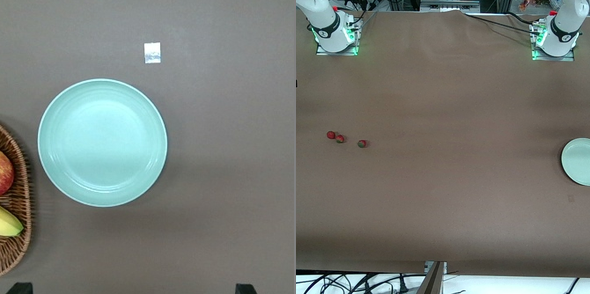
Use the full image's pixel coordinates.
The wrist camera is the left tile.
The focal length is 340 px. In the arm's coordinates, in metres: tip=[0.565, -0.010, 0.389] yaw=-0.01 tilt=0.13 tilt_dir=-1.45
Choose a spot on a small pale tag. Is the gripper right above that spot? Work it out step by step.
Small pale tag: pixel (151, 53)
Going straight down, the gripper lands at: (145, 149)
Offset right in the image ≈ 0.014 m
Offset up in the image ≈ 0.147 m
Image right, in the arm's axes = (cos(yaw), sin(yaw)) = (cos(-0.01), sin(-0.01)) = (1.000, -0.010)
Image up, in the arm's axes = (-sin(yaw), cos(yaw)) = (0.010, 1.000)
Move = offset right × image right + offset up × image up = 0.014 × (1.000, -0.010) + 0.147 × (0.010, 1.000) = (0.015, 0.147) m
New position = tip + move = (0.565, -0.010) + (0.015, 0.147) = (0.580, 0.137) m
Length of the move = √(0.015² + 0.147²) = 0.148 m
Lined up (within 0.02 m)? 0.148 ≥ 0.02, so no
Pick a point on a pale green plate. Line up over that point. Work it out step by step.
Pale green plate: pixel (101, 142)
Going straight down, the gripper lands at: (145, 149)
Offset right in the image ≈ -0.069 m
Offset up in the image ≈ 0.013 m
Image right, in the arm's axes = (cos(yaw), sin(yaw)) = (cos(-0.01), sin(-0.01)) = (1.000, -0.010)
Image up, in the arm's axes = (-sin(yaw), cos(yaw)) = (0.010, 1.000)
Move = offset right × image right + offset up × image up = -0.069 × (1.000, -0.010) + 0.013 × (0.010, 1.000) = (-0.069, 0.014) m
New position = tip + move = (0.565, -0.010) + (-0.069, 0.014) = (0.496, 0.004) m
Length of the move = √((-0.069)² + 0.014²) = 0.070 m
Lined up before the move (within 0.02 m)? 0.070 ≥ 0.02, so no
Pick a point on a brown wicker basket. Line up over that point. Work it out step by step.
Brown wicker basket: pixel (15, 246)
Going straight down, the gripper lands at: (145, 149)
Offset right in the image ≈ -0.216 m
Offset up in the image ≈ -0.150 m
Image right, in the arm's axes = (cos(yaw), sin(yaw)) = (cos(-0.01), sin(-0.01)) = (1.000, -0.010)
Image up, in the arm's axes = (-sin(yaw), cos(yaw)) = (0.010, 1.000)
Move = offset right × image right + offset up × image up = -0.216 × (1.000, -0.010) + (-0.150) × (0.010, 1.000) = (-0.217, -0.148) m
New position = tip + move = (0.565, -0.010) + (-0.217, -0.148) = (0.348, -0.158) m
Length of the move = √((-0.217)² + (-0.148)²) = 0.263 m
Lined up before the move (within 0.02 m)? 0.263 ≥ 0.02, so no
